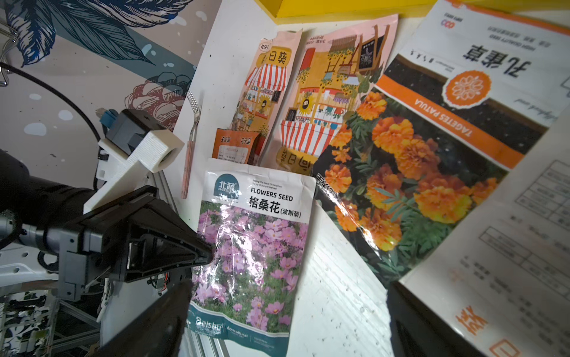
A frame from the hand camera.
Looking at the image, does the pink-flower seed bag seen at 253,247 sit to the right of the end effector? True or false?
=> False.
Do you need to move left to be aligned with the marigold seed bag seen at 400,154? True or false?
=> False.
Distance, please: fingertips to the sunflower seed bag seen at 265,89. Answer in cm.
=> 25.4
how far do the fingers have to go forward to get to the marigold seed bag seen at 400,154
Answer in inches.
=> 3.3
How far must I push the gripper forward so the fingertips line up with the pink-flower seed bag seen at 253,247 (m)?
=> 0.085
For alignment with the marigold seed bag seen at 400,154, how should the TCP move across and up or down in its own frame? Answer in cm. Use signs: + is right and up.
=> [8.7, 3.3]
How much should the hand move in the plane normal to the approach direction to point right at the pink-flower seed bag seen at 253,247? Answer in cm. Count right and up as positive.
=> [-3.3, -5.9]
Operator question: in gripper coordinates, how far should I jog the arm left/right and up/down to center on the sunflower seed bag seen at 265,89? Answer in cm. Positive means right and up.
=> [-3.2, 6.3]
